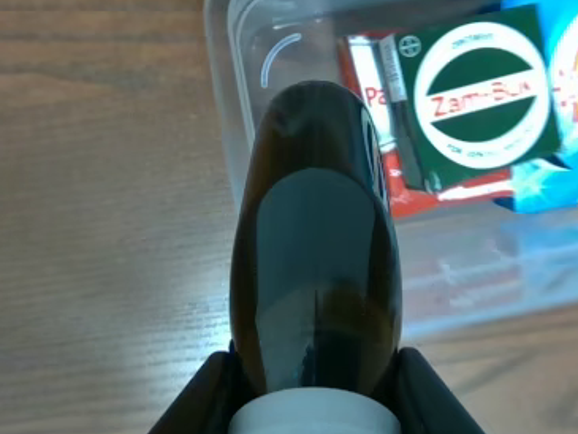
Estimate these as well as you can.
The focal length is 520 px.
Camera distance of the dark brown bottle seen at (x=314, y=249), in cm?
About 9.3 centimetres
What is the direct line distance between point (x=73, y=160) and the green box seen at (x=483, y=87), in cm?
About 19.2 centimetres
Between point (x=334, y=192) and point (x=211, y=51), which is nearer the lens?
Point (x=334, y=192)
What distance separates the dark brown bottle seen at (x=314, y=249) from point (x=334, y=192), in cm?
About 1.4 centimetres
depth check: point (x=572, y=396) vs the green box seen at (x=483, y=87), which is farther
Point (x=572, y=396)
